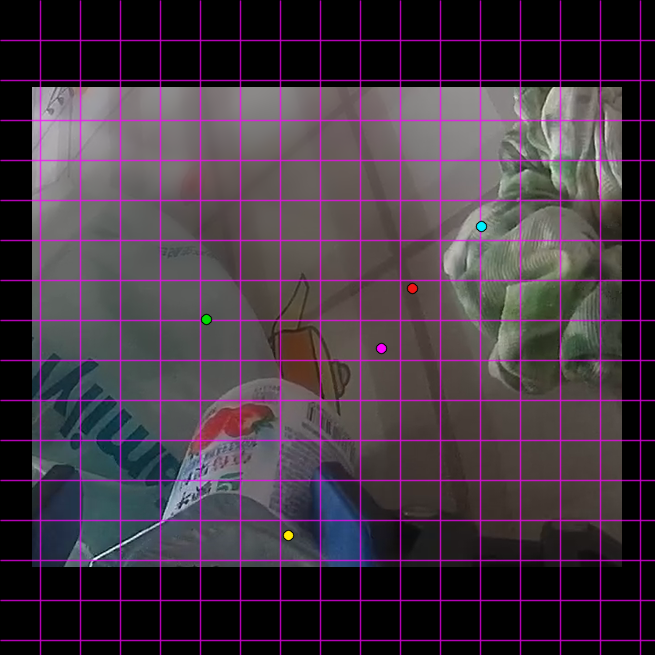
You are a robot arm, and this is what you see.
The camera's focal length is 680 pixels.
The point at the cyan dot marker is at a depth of 164 mm.
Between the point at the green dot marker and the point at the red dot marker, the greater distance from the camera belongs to the point at the green dot marker.
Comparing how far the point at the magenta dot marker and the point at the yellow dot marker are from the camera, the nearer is the point at the yellow dot marker.
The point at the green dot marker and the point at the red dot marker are 80 mm apart.
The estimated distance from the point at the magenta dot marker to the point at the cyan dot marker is 69 mm.
